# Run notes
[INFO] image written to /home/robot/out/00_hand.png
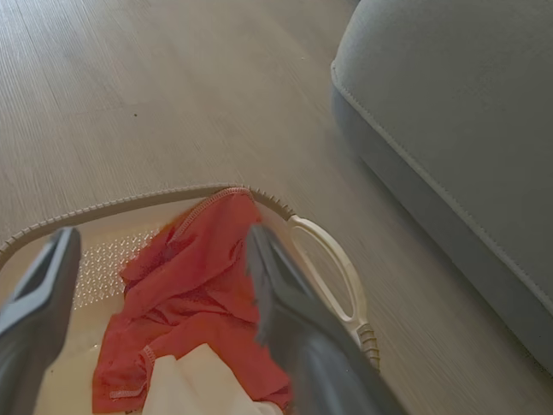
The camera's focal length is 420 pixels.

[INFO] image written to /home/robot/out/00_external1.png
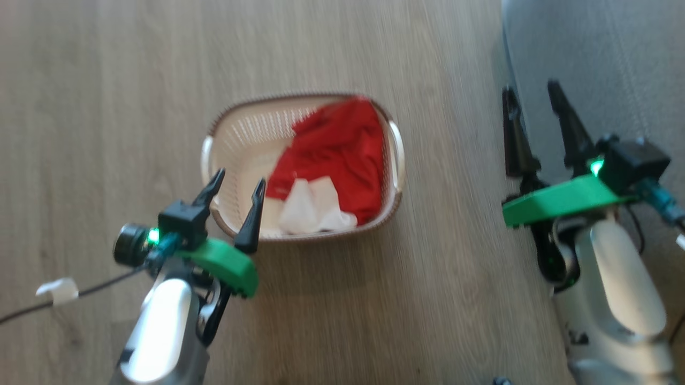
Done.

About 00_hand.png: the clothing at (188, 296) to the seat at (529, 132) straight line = 37.9 cm
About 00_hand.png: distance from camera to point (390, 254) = 64.8 cm
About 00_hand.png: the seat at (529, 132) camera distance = 47.4 cm
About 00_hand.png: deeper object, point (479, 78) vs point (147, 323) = point (479, 78)
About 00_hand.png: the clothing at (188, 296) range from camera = 43.7 cm
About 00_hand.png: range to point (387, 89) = 58.6 cm
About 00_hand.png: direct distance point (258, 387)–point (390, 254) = 32.3 cm
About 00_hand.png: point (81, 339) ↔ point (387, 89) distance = 48.4 cm
